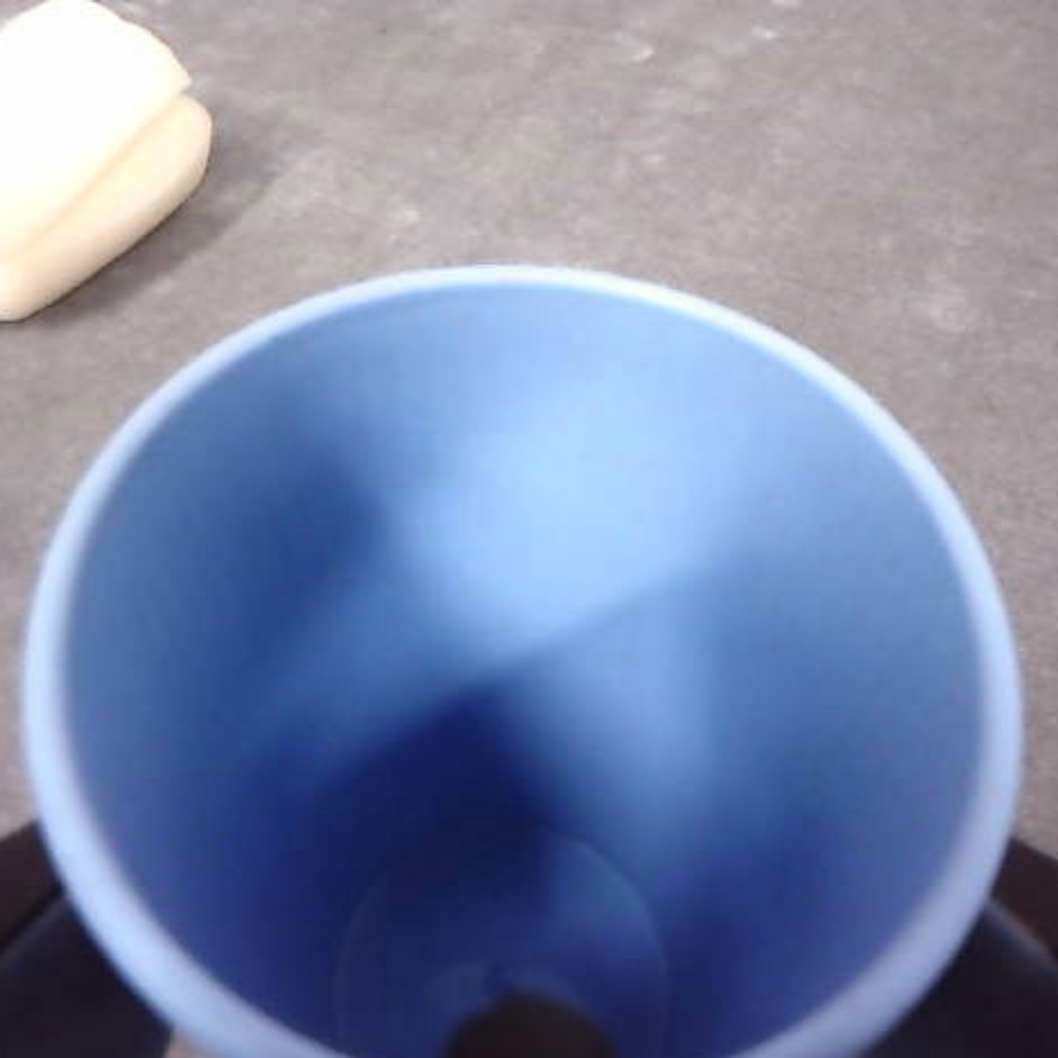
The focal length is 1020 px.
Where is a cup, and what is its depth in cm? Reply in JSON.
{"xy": [512, 631], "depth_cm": 12.6}
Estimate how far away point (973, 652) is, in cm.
7.5
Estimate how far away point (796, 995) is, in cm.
8.0
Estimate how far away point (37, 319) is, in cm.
26.1
